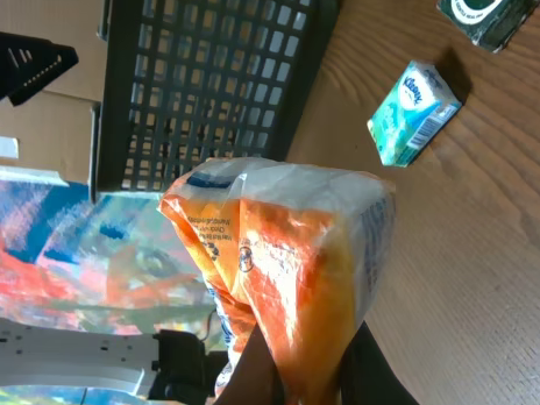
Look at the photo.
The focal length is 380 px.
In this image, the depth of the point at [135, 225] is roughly 1052 mm.
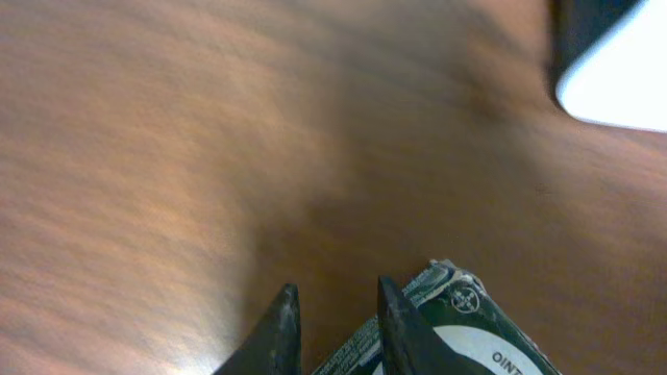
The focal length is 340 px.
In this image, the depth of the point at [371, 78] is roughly 127 mm.
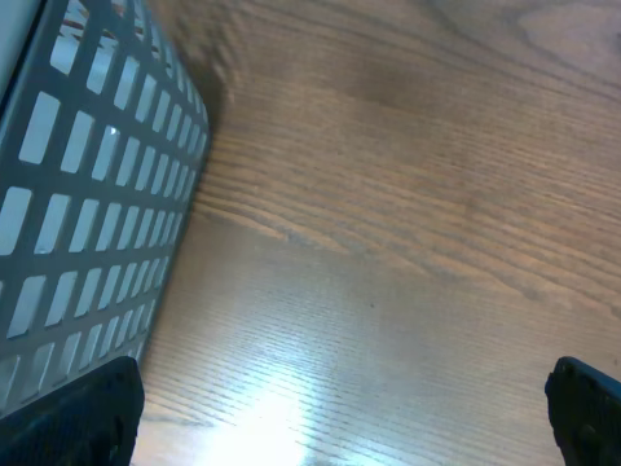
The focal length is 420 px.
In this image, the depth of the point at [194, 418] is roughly 395 mm.
